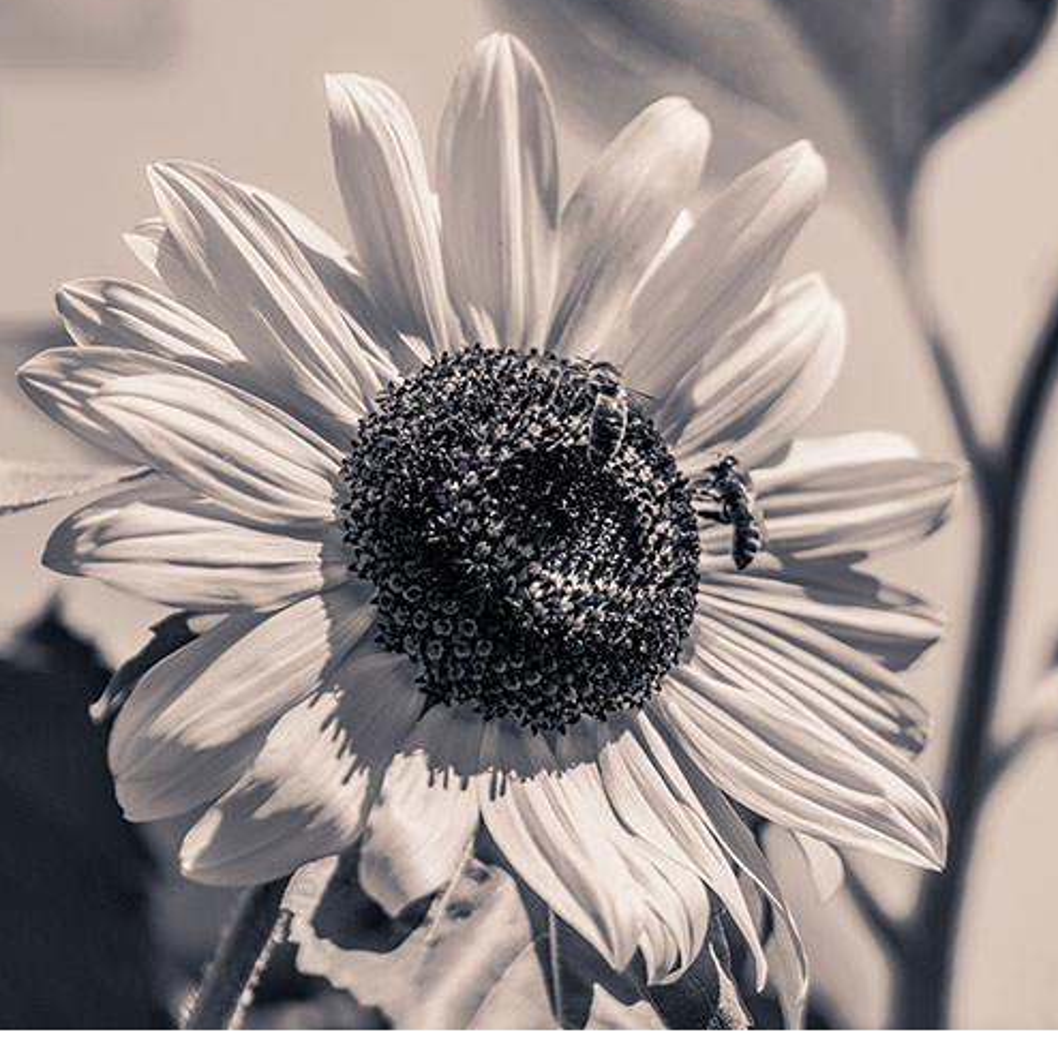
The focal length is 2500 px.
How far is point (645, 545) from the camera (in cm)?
32.1
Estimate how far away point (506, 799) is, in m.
0.312
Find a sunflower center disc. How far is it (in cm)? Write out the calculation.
Pixel: (521, 536)
Edge pixels: (422, 369), (628, 707)
Apparent size = √((628 - 422)² + (707 - 369)²) = 396 px
Actual size ≈ 5.0 cm
Distance = focal length · actual size / apparent size = 2500 · 5.0 / 396 = 31.6 cm
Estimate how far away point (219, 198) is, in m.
0.307
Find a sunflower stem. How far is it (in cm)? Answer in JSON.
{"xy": [1001, 585], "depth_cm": 37.7}
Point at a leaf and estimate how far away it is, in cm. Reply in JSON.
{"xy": [784, 24], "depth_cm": 37.5}
